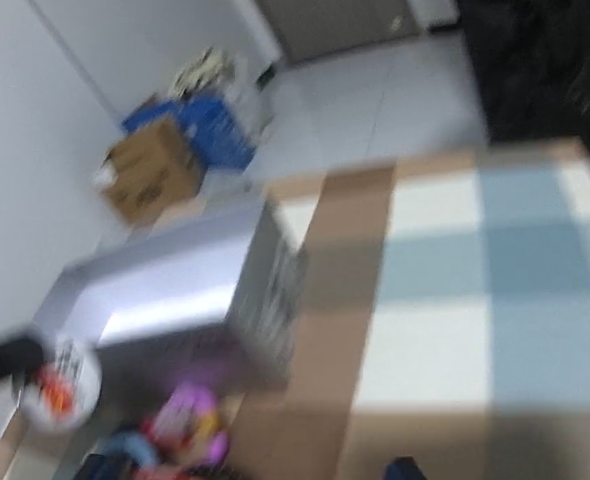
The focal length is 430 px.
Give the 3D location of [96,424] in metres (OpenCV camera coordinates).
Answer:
(-0.133, 0.118, 0.241)

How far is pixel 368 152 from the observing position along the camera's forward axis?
4.215 feet

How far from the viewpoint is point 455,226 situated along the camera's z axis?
0.854ft

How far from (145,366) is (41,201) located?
1.081 meters

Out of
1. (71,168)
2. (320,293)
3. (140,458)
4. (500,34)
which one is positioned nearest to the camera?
(140,458)

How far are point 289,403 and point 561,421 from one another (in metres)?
0.132

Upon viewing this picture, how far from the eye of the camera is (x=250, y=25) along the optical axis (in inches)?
93.04

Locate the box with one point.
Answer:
(166,296)

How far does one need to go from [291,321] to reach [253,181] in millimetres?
1230

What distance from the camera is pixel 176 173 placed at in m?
1.172

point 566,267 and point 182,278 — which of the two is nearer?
point 566,267

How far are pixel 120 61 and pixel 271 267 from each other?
1.512 m

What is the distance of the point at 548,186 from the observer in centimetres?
25.4

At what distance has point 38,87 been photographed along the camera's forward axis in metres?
1.081

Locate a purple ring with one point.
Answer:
(190, 421)

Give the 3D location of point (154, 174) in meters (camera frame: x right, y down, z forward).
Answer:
(-0.390, -0.199, 1.167)

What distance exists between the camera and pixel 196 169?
127.2cm

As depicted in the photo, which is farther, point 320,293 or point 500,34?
point 500,34

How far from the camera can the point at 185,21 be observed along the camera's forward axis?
5.922 ft
